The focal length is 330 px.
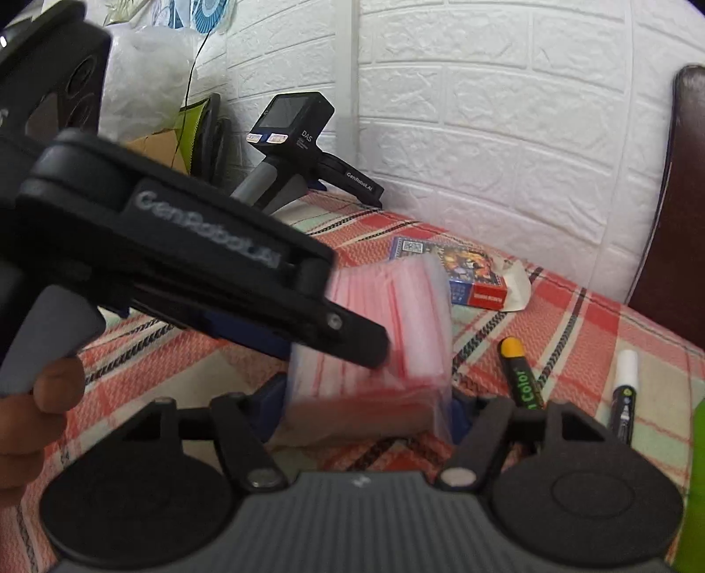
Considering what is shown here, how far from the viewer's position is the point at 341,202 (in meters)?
0.41

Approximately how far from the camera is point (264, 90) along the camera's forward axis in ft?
1.58

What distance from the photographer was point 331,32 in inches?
13.43

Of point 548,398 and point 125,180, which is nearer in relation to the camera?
point 125,180

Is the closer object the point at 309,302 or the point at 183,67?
the point at 309,302

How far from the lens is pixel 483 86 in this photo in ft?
0.88

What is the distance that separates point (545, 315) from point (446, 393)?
0.480 feet

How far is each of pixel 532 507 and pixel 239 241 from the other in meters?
0.08

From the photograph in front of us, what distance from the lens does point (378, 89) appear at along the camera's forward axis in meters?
0.35

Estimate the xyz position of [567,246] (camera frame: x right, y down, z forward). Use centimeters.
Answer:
(21.0, -6.0, 28.3)

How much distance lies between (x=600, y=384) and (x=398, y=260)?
0.501ft

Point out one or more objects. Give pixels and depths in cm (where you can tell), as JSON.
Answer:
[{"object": "yellow-capped marker", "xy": [520, 375], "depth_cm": 15.8}, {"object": "white-capped marker", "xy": [623, 396], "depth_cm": 13.7}, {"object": "tripod", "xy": [290, 132], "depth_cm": 29.6}, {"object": "blue card box", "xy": [454, 273]}]

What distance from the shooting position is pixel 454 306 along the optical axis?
0.747 ft

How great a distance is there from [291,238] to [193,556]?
64 mm

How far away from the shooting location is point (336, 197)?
0.42 metres

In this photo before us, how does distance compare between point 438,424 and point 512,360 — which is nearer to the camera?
point 438,424

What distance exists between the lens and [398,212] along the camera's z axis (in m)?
0.41

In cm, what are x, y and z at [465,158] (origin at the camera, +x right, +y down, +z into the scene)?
(11.5, -16.0, 32.1)
